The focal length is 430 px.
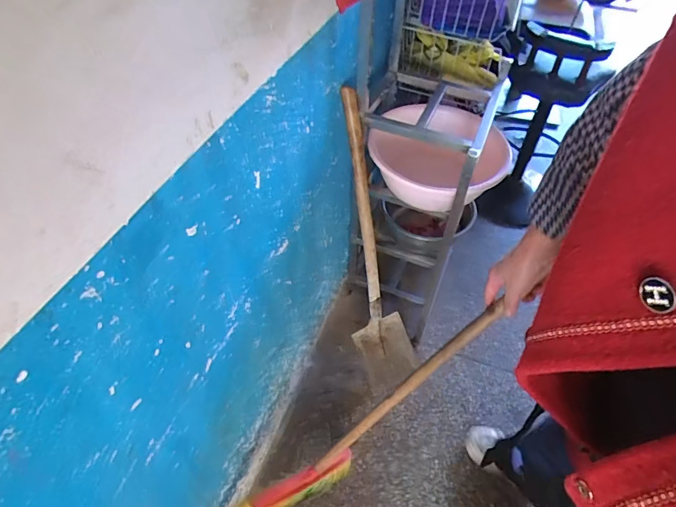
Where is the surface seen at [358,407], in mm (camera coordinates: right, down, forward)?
(61, 439, 1223)

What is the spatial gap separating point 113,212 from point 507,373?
118.3cm

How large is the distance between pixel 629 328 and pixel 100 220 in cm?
42.1

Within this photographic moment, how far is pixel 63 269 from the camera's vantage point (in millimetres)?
388

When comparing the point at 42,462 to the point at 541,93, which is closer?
the point at 42,462

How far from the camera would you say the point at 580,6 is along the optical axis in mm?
1764

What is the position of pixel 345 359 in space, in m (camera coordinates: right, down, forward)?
(0.025, 0.326, 1.325)

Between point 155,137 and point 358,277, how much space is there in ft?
3.451

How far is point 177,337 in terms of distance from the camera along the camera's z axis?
0.596 meters

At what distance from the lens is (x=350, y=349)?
1.355 meters

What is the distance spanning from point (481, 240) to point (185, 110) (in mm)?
1339

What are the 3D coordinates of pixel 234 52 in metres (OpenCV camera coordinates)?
(-0.125, -0.247, 0.539)

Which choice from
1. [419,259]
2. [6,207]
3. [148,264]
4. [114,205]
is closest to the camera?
[6,207]

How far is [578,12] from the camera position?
5.889 ft

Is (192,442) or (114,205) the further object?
(192,442)

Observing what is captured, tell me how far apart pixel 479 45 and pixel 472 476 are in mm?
1131

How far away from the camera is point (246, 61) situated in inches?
22.24

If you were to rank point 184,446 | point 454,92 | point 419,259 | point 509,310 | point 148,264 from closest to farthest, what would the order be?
point 148,264 < point 509,310 < point 184,446 < point 454,92 < point 419,259

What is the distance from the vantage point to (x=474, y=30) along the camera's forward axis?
1084 mm

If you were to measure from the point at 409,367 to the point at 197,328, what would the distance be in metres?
0.810

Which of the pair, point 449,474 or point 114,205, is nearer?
point 114,205

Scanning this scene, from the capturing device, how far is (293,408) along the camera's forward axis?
1212mm

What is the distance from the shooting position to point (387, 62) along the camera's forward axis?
1.204 metres
